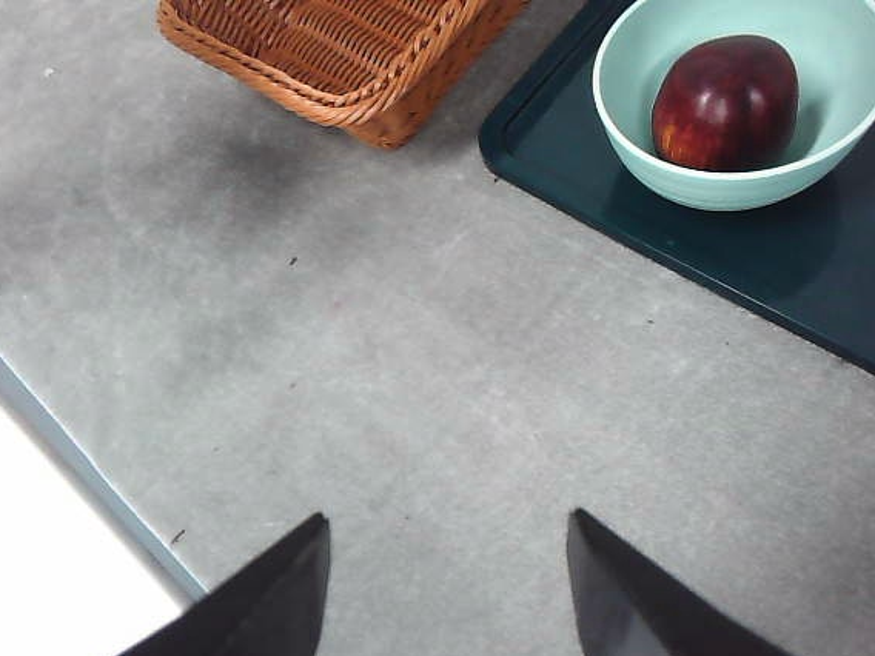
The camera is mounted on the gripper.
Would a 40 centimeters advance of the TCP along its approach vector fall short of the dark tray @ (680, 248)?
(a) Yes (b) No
b
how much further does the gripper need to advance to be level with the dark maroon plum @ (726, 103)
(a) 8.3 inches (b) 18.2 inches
a
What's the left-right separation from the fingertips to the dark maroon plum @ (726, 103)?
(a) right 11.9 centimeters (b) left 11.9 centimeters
a
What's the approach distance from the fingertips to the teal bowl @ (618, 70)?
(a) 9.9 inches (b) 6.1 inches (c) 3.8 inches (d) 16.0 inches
a
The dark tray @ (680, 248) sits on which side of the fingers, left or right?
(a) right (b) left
a
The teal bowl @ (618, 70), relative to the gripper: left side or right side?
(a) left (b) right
b
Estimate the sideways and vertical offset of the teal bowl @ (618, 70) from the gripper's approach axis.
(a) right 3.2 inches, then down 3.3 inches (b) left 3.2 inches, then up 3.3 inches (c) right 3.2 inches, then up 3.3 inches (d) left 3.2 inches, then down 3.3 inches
c
